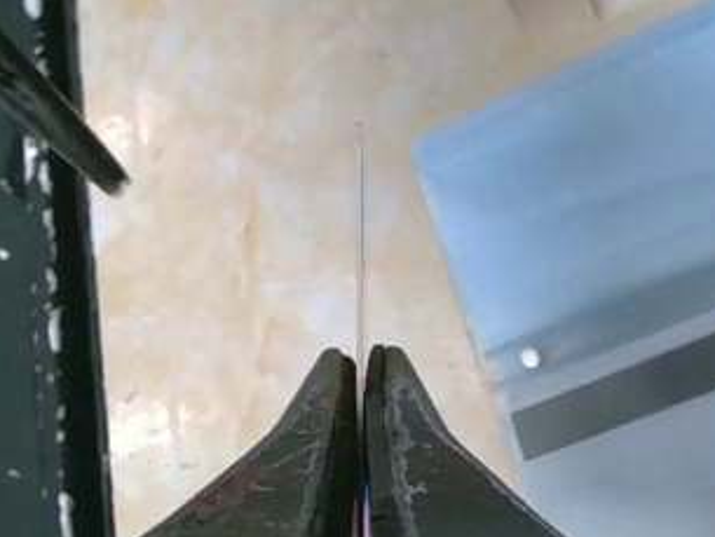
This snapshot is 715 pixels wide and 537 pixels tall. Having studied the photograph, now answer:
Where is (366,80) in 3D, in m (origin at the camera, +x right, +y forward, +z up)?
(0.003, 0.308, 0.057)

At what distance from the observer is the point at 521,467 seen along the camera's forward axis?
260mm

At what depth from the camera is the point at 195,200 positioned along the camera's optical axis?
335mm

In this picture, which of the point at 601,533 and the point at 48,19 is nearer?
the point at 601,533

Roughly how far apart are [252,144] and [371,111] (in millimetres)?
44

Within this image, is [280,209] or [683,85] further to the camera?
[280,209]

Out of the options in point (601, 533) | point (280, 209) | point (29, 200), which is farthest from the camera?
point (29, 200)

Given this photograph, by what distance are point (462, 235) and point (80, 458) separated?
0.16 m

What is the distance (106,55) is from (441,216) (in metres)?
0.15

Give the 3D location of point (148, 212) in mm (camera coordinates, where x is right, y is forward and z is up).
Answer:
(-70, 344, 19)

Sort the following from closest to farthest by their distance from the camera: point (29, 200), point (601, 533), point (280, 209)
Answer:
point (601, 533) → point (280, 209) → point (29, 200)

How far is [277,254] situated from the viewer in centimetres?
31.6

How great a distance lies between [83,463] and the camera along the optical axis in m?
0.34

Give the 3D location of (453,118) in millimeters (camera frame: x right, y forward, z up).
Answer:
(28, 292, 43)

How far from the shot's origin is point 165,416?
0.33 metres

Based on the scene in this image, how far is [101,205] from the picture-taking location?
0.35m

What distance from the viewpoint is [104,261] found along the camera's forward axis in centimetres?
35.1

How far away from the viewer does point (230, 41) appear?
33.6cm

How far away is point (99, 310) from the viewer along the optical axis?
1.149ft

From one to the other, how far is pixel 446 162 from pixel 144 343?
12.4cm

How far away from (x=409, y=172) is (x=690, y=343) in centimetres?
9.7

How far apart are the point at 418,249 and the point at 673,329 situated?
7.9cm

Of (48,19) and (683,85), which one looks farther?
(48,19)
